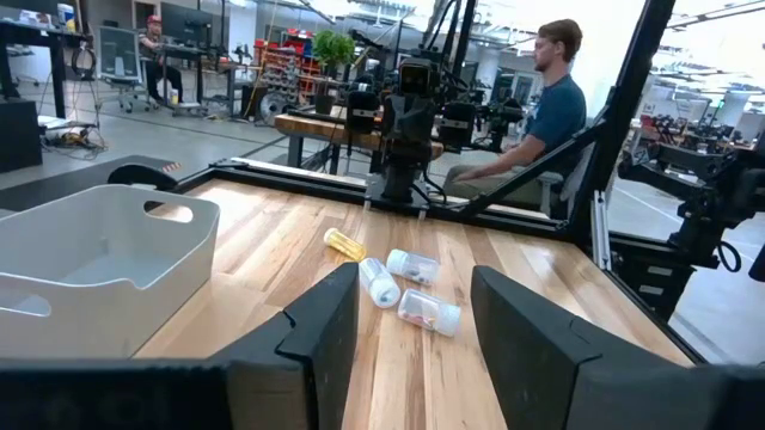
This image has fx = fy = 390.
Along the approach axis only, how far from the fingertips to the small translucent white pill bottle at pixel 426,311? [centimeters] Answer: Close to 26.7cm.
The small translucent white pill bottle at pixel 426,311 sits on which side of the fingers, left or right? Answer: Right!
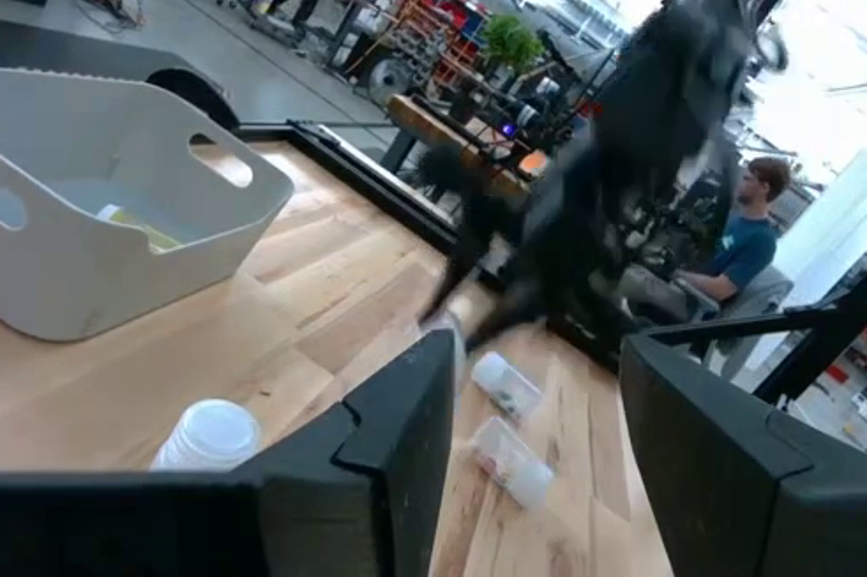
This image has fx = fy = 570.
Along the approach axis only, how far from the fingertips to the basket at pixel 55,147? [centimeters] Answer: Close to 28.1cm.
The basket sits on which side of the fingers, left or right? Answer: Left!
